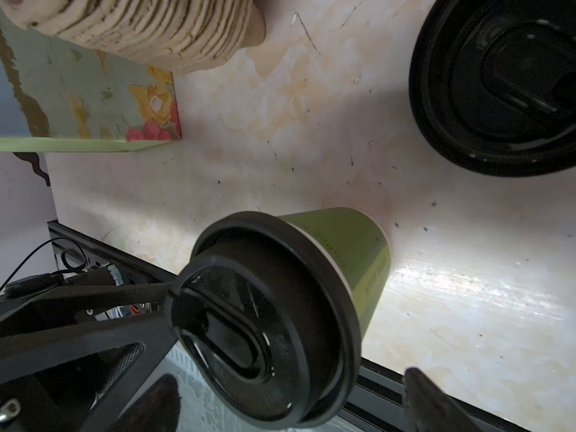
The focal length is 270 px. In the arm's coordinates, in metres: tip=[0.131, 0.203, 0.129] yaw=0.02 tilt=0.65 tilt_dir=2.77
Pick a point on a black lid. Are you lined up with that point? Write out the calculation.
Black lid: at (271, 318)
Where the gripper would land if lowered vertically: (295, 385)
Offset right in the picture ≈ -0.010 m
Offset up in the picture ≈ 0.022 m
Picture right, in the arm's axes = (cos(yaw), sin(yaw)) = (cos(0.02), sin(0.02)) = (1.000, 0.020)
Picture up, in the arm's axes = (-sin(yaw), cos(yaw)) = (-0.020, 1.000)
Move = offset right · picture right + offset up · picture up = -0.010 · (1.000, 0.020) + 0.022 · (-0.020, 1.000) = (-0.010, 0.022) m
Target = tip + move = (0.131, 0.203) + (-0.010, 0.022) = (0.121, 0.225) m
Length of the move = √((-0.010)² + 0.022²) = 0.024 m
Lined up (within 0.02 m)? 0.024 ≥ 0.02, so no
